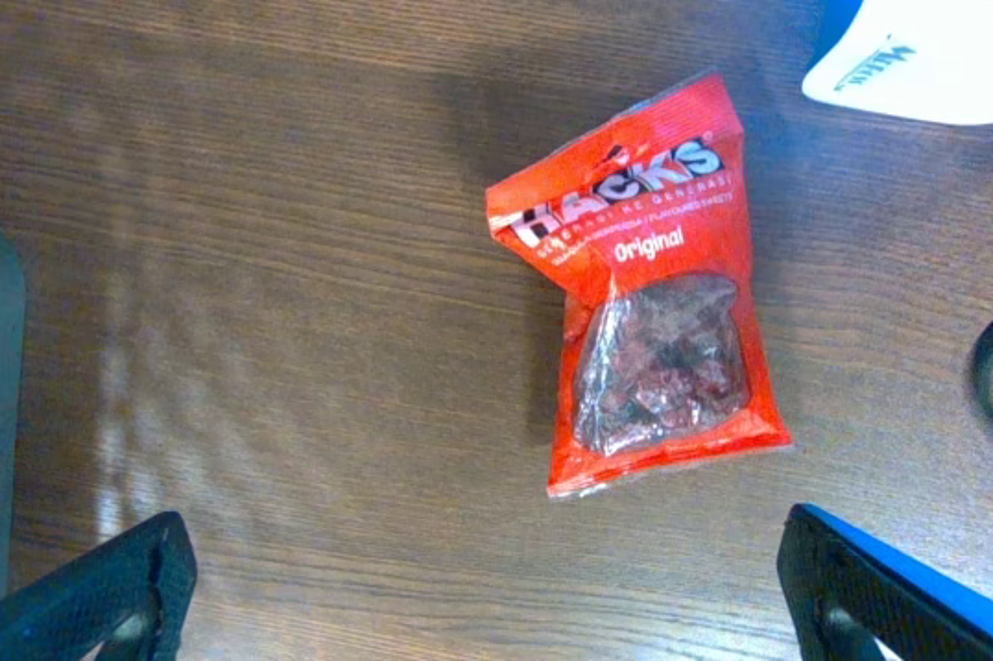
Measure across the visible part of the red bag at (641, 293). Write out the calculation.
Physical size ≈ 14.7 cm
Endpoints: (604, 126), (679, 465)
Size in pixels = √((679 - 604)² + (465 - 126)²) = 347 px
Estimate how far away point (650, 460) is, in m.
0.261
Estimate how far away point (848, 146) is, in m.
0.266
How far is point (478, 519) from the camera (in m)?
0.298
